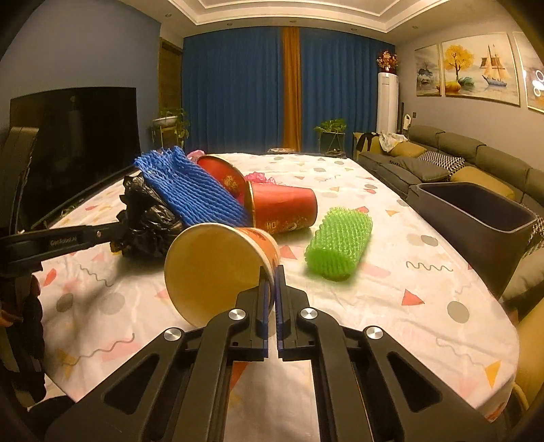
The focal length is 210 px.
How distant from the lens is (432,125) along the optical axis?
6.372 ft

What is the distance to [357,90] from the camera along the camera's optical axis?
2.702 m

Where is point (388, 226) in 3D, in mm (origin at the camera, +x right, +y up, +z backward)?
(175, -6, -281)

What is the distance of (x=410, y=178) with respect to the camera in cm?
146.4

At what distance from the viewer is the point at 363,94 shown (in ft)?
8.926

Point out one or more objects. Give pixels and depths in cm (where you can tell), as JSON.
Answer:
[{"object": "orange paper cup", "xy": [218, 269], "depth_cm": 14.2}, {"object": "grey sofa", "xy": [458, 146]}, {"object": "green foam net", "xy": [337, 245]}, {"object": "TV", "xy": [75, 143]}, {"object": "dark grey bin", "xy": [476, 221]}, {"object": "red cup", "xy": [282, 211], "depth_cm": 24.2}]

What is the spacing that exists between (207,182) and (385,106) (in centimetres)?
343.9

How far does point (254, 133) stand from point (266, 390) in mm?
3377

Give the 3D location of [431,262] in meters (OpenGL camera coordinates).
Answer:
(0.198, -0.049, -0.201)

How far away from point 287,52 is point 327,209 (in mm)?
3415

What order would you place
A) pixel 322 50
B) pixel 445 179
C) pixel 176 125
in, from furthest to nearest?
pixel 322 50 → pixel 176 125 → pixel 445 179

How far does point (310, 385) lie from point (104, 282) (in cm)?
22.8

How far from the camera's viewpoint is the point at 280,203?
242 millimetres

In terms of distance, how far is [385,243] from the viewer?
24.1 centimetres

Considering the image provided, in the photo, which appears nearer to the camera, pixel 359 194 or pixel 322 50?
pixel 359 194

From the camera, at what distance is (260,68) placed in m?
2.625

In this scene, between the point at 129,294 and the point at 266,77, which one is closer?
the point at 129,294

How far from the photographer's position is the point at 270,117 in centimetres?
299.3
